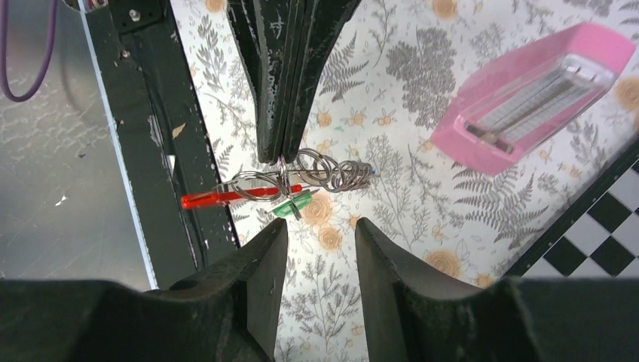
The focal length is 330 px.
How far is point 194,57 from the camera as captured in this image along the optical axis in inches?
17.59

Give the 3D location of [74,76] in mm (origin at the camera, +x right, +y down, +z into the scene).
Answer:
(-355, -154, 460)

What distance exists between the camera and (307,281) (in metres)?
0.417

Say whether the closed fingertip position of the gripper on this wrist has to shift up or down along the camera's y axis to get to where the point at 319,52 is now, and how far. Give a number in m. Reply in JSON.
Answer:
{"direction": "up", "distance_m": 0.065}

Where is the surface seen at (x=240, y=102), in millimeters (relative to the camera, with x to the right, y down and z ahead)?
(-110, -110, 437)

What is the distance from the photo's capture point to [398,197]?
41.2 cm

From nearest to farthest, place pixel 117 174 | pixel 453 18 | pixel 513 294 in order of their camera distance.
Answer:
pixel 513 294, pixel 453 18, pixel 117 174

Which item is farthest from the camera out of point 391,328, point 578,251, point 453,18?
point 453,18

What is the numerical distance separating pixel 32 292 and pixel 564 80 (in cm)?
28.7

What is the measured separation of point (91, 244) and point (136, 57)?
0.873 ft

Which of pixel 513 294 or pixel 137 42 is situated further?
pixel 137 42

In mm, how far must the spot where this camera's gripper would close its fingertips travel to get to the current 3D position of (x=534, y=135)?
246

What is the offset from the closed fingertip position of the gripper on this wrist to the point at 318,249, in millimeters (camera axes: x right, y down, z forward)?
(-5, 64, 268)

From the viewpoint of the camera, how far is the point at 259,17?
0.354 feet

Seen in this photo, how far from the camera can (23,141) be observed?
1.513 ft

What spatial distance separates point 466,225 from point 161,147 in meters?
0.411

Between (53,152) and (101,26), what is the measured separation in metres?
0.193

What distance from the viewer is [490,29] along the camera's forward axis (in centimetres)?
41.3

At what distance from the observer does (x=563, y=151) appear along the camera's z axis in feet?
1.301

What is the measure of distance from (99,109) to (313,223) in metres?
0.342

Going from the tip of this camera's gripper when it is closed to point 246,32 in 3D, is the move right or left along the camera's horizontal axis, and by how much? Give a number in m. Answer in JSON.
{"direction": "left", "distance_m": 0.033}

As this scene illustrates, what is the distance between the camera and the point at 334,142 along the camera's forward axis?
42.3 cm

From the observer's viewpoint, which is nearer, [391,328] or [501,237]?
[391,328]

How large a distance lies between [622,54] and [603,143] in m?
0.239

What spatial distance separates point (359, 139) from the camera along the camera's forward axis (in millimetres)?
420

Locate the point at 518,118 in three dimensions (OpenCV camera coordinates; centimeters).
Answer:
(17.3, -5.9, 28.6)
